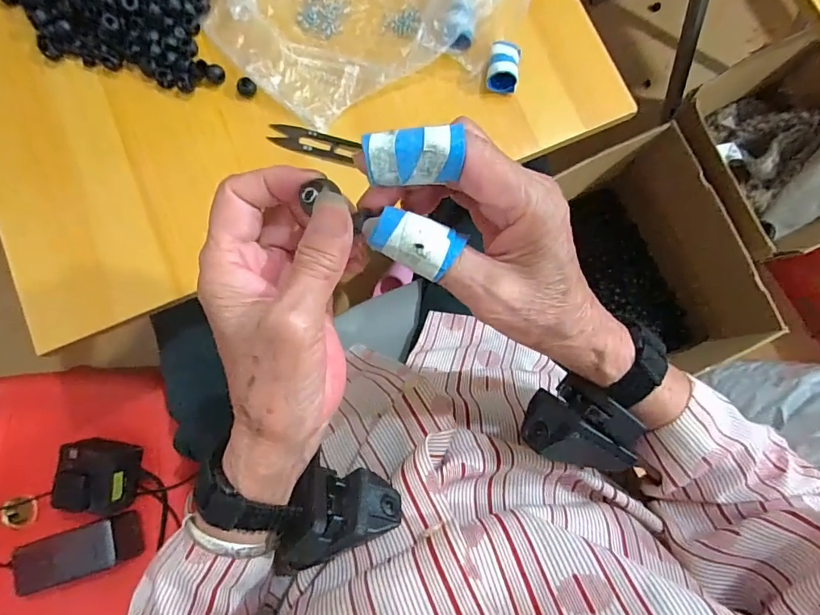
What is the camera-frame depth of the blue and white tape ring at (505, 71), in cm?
43.4
